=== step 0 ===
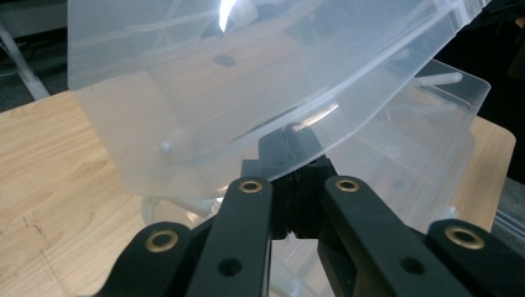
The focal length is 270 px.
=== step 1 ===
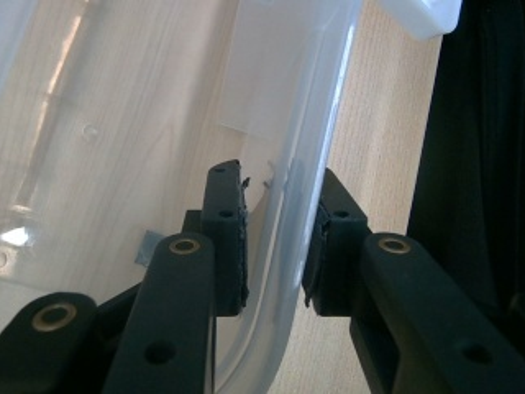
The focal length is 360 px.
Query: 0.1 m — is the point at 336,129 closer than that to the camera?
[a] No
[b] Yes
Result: a
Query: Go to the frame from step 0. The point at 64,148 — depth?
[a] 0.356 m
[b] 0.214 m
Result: a
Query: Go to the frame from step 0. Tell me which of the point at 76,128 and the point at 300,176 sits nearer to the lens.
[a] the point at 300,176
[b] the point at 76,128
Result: a
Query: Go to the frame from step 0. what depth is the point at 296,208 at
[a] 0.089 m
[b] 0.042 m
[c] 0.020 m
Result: a
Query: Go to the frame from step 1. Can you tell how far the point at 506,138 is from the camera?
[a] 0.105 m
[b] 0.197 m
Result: b
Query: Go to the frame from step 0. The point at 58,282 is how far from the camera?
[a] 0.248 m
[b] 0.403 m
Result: a
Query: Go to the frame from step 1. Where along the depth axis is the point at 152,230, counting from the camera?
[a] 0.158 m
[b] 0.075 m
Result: a
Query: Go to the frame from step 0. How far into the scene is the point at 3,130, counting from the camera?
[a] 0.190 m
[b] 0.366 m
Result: b
